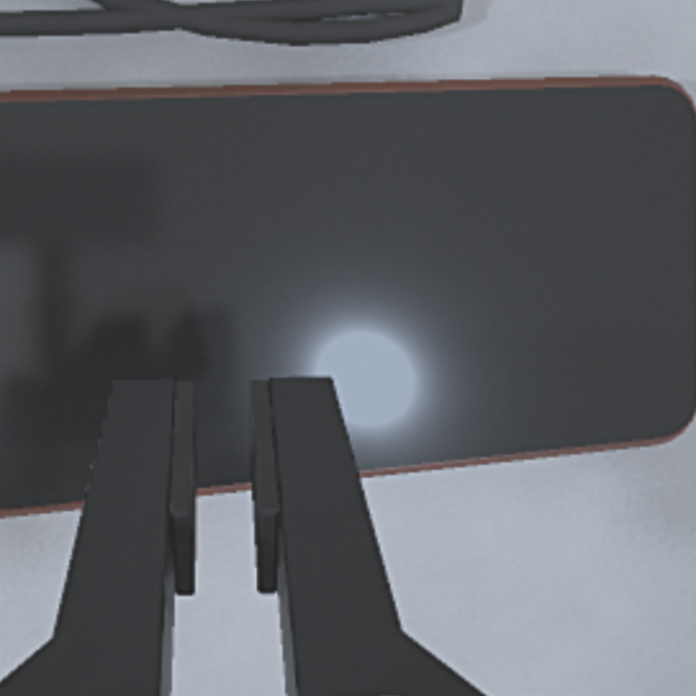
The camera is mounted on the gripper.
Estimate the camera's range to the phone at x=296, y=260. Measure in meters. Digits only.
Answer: 0.138
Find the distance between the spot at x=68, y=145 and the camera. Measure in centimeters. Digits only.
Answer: 12.2
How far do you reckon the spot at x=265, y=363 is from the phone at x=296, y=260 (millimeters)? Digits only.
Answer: 18
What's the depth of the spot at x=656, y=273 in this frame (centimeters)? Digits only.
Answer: 16.0
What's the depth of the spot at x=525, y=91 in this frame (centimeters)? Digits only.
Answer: 14.6
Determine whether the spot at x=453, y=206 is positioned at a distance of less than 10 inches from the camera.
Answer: yep
